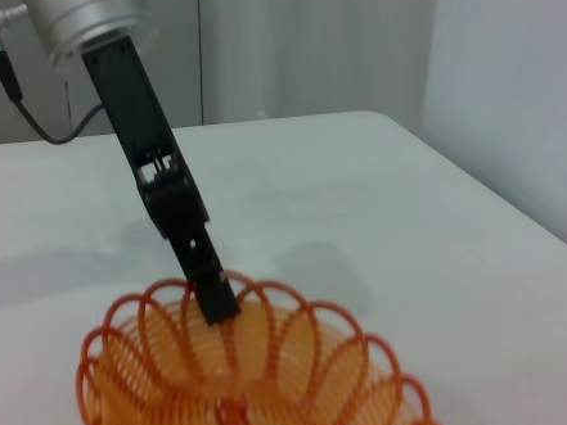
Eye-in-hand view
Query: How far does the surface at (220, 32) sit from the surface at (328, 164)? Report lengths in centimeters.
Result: 126.0 centimeters
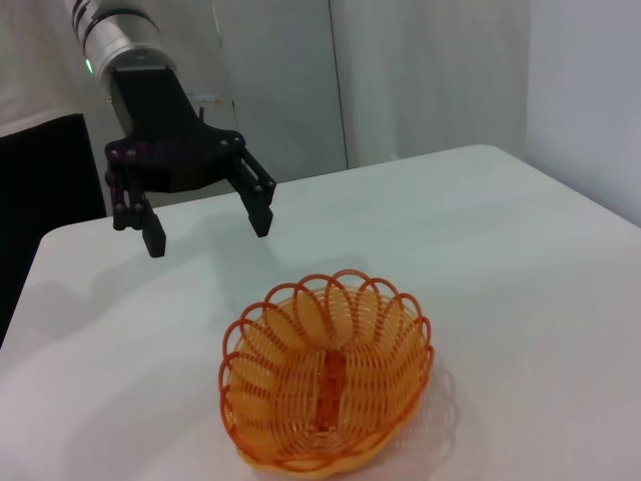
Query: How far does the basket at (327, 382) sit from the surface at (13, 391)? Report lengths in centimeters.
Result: 25.2 centimeters
